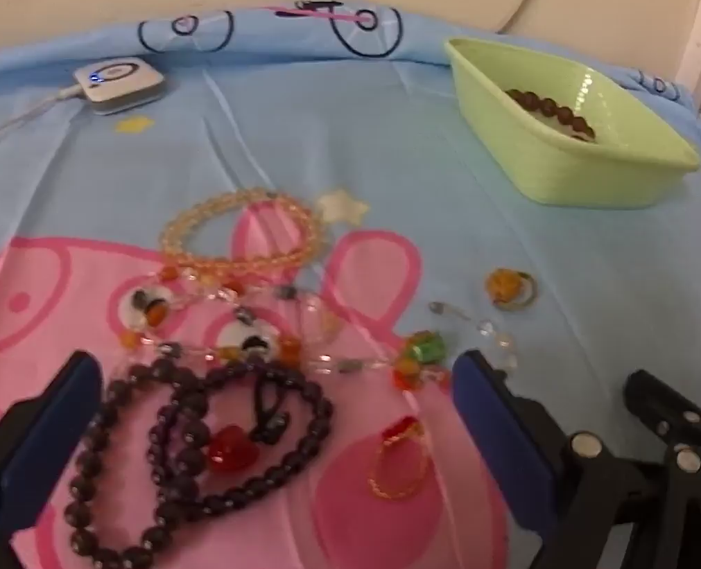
What depth would a depth sensor at the camera report for pixel x=110, y=230? I need it in inches. Just the number.
7.1
If you stretched a string from pixel x=126, y=531 straight to pixel x=175, y=561, how long would it be? I need it in inches. Just the number.
0.7
When you look at this picture and think about how far things are from the camera, which would you say is nearer, pixel x=254, y=321 or pixel x=309, y=484?
pixel x=309, y=484
quick q: pixel x=476, y=150 farther from cam than pixel x=175, y=561?
Yes
What is the Euclidean distance between pixel x=254, y=321 and pixel x=309, y=484? I need it in inches. Just the number.
2.6
Next, the distance between pixel x=22, y=39 and pixel x=110, y=230. I need it in inches. Just the number.
11.1
Pixel x=22, y=39 or pixel x=126, y=531: which one is nearer the camera?
pixel x=126, y=531
